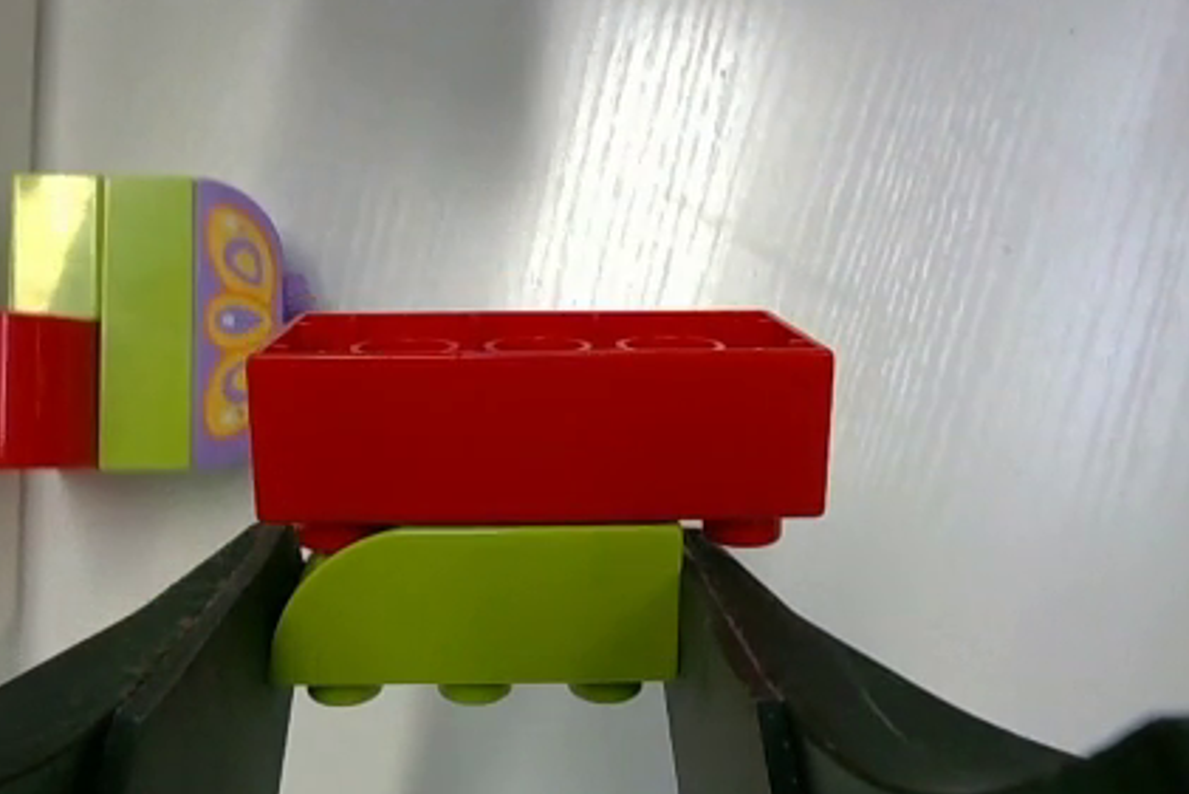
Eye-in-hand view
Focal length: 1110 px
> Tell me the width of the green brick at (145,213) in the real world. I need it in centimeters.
1.8 cm
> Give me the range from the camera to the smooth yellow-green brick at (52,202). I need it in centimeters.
23.6 cm
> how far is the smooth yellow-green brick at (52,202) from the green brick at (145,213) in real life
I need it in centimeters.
2.0 cm
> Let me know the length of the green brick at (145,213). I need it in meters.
0.063 m
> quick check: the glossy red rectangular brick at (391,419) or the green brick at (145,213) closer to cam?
the glossy red rectangular brick
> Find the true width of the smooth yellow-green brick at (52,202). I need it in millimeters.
18 mm
